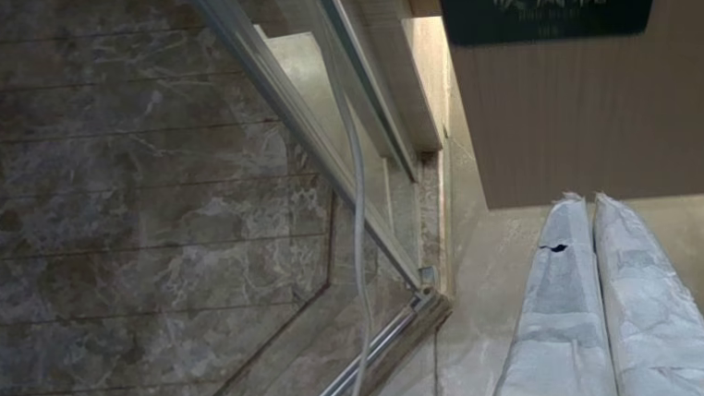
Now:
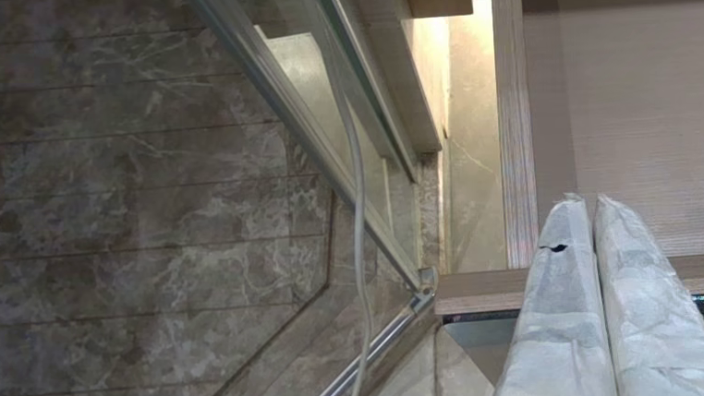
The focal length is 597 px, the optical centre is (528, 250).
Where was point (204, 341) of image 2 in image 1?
[205, 340]
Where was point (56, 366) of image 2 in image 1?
[57, 365]
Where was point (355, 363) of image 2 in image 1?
[355, 362]
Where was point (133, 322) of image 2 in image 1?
[133, 321]
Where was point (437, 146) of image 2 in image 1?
[438, 145]
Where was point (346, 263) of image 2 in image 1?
[347, 262]
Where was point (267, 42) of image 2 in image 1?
[267, 42]
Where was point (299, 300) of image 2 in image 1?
[300, 299]
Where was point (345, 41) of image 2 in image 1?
[346, 40]
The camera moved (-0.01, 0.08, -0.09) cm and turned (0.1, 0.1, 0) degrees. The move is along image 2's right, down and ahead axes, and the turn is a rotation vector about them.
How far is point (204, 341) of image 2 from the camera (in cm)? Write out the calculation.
Same point in image 1: (205, 340)
Lens distortion: small
Without the rotation = (205, 340) rotated by (-0.1, -0.1, 0) degrees = (204, 341)
Parallax in x = 204 - 204 = 0 px, too small to triangulate
Depth by eye ≈ 63.2 cm
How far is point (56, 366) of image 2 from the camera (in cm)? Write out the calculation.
Same point in image 1: (57, 365)
Lens distortion: small
Without the rotation = (57, 365) rotated by (-0.1, -0.1, 0) degrees = (55, 366)
Parallax in x = 55 - 56 = -1 px, too small to triangulate
Depth by eye ≈ 62.7 cm
